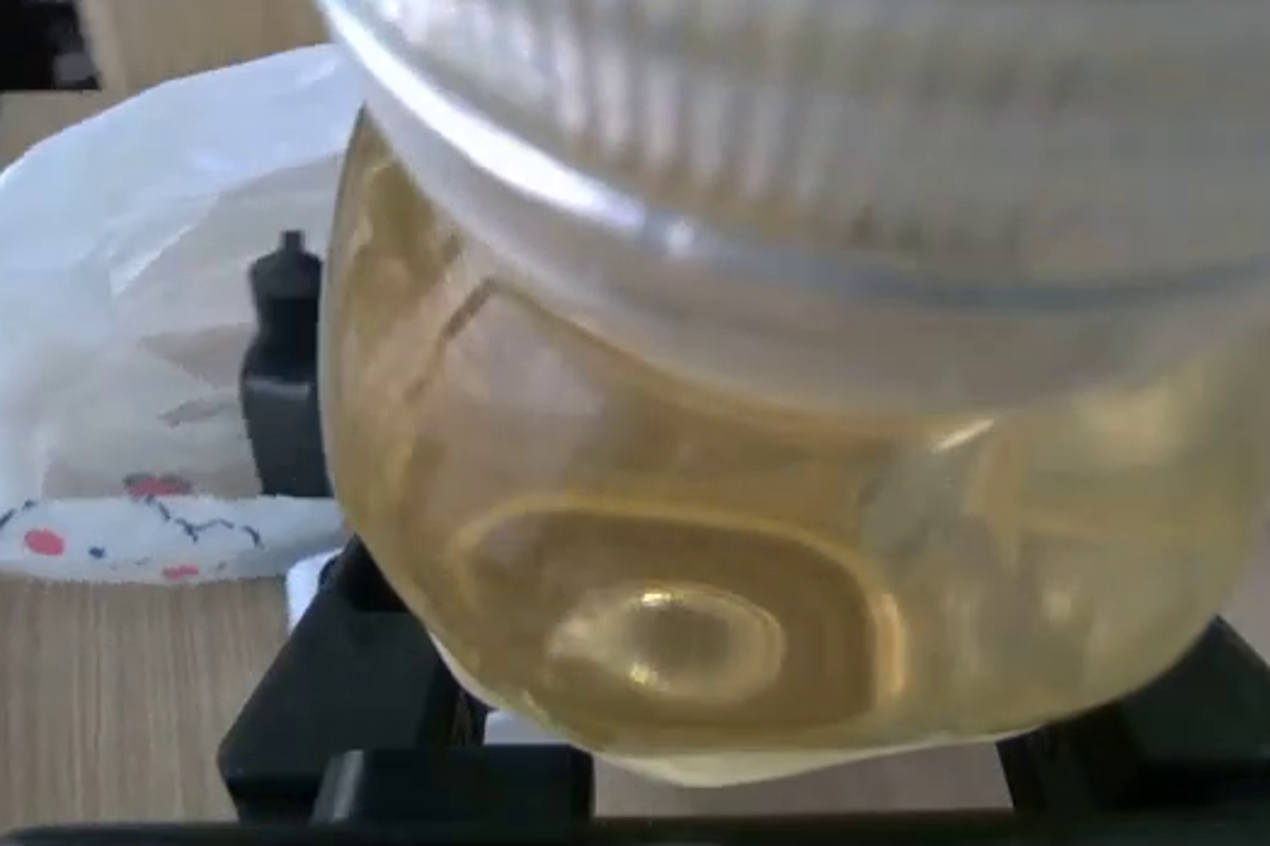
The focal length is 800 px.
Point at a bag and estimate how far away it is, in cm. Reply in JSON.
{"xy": [59, 309], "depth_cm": 36.1}
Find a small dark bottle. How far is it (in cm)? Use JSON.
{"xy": [282, 406], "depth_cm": 34.4}
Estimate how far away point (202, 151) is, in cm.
33.5
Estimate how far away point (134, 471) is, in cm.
38.5
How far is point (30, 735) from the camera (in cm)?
29.7
